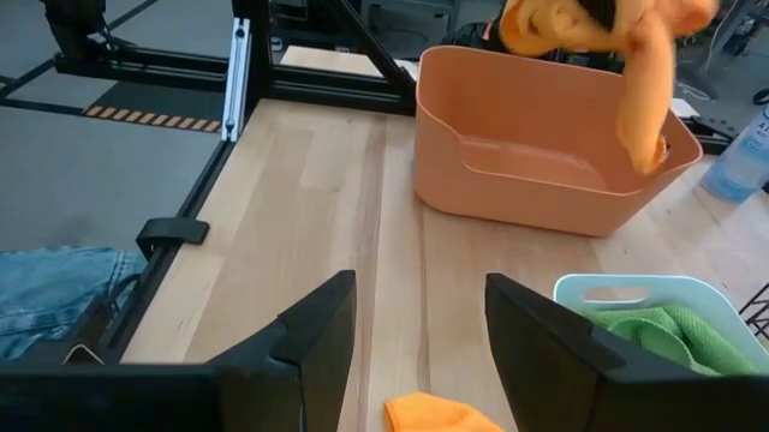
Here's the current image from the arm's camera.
distance from fingertips to the green towel @ [661, 336]:
22.0 centimetres.
fingertips to the orange towel @ [423, 413]:
18.6 centimetres.
